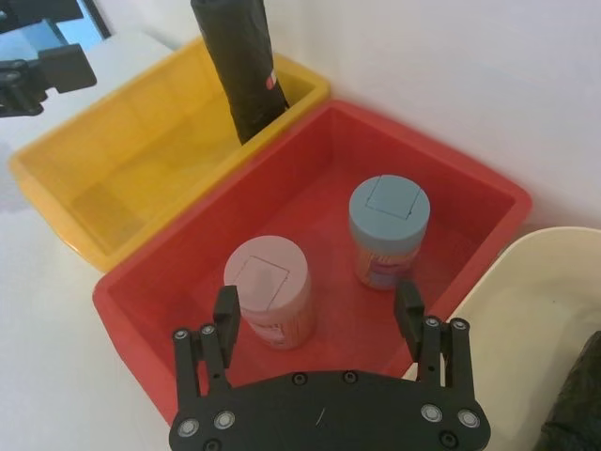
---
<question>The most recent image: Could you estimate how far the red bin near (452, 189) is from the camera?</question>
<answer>It's roughly 26.9 centimeters from the lens.</answer>
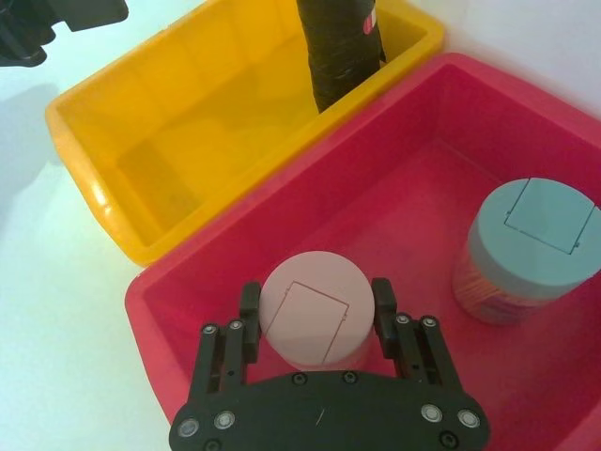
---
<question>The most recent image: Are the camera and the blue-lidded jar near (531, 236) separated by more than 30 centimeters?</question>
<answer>nope</answer>
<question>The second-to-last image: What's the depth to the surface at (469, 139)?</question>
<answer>Approximately 26.1 centimeters.</answer>
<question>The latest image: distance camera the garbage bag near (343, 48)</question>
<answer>About 21.8 centimeters from the camera.</answer>
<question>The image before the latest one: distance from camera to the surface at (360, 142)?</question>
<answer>It's about 30.8 centimeters away.</answer>
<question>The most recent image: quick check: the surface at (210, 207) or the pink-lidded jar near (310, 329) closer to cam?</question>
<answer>The pink-lidded jar near (310, 329), it seems.</answer>
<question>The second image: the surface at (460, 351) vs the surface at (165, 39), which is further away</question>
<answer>My answer is the surface at (165, 39).</answer>
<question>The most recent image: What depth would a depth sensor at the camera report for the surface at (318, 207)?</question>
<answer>Somewhere near 23.9 centimeters.</answer>
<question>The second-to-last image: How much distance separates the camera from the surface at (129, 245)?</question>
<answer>Roughly 25.0 centimeters.</answer>
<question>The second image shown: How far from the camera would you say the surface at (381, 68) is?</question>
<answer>Its depth is about 24.1 centimeters.</answer>
